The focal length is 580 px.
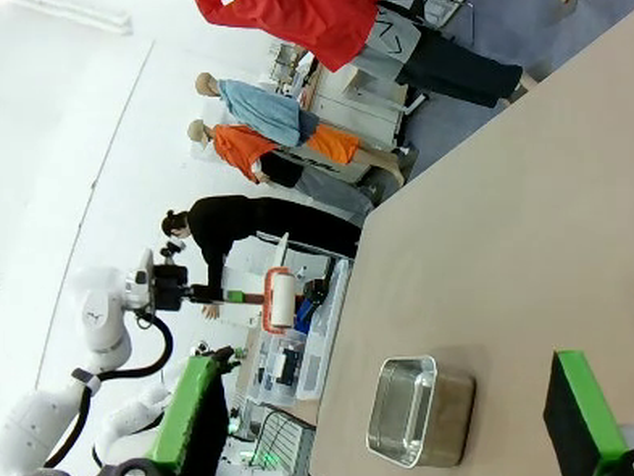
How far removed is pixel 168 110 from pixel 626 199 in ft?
12.14

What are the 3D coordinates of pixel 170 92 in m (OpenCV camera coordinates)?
(-1.016, -0.970, 3.841)

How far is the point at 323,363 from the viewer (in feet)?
7.36

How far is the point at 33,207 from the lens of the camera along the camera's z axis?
352.8 cm

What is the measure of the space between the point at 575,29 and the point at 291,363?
1.90 meters

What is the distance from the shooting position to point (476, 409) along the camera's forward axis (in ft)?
1.99

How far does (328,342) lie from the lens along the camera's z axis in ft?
7.60

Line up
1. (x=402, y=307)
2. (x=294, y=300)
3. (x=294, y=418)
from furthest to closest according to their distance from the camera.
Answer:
(x=294, y=418) > (x=294, y=300) > (x=402, y=307)

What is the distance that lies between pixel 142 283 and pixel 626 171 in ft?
2.94

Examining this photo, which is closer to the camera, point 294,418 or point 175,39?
point 294,418

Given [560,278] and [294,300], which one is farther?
[294,300]

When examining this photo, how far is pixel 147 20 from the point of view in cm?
377.7

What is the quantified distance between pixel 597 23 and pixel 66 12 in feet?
11.04

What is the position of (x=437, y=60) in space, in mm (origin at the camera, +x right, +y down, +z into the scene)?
(505, -757, 2384)

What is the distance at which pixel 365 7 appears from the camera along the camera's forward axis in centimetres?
216.4

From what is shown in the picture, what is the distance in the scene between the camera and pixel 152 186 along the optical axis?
12.316 feet

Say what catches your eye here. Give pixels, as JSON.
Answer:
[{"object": "steel pan", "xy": [417, 410]}]

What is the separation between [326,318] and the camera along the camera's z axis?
242.9 centimetres
